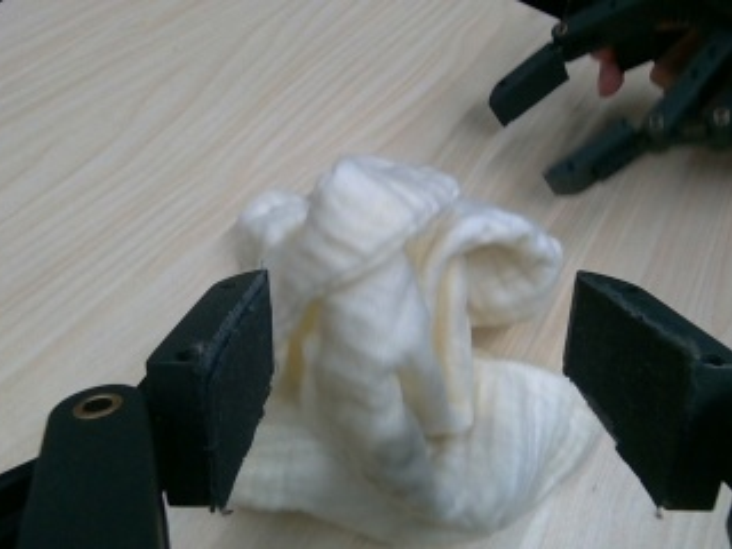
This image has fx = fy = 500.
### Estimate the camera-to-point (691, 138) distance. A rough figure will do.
Roughly 204 mm from the viewpoint.

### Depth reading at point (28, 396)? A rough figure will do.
The depth is 177 mm.

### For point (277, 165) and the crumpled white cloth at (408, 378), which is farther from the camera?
Point (277, 165) lies farther out.

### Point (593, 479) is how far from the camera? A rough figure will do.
Looks like 182 mm.

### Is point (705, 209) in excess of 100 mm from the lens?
Yes

